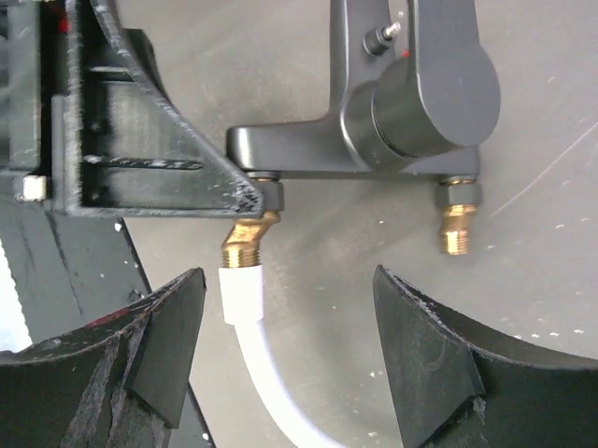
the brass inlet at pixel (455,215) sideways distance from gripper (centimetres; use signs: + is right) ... +11
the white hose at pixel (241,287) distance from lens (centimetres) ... 18
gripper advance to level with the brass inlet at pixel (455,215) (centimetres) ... 8
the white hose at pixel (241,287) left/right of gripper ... left
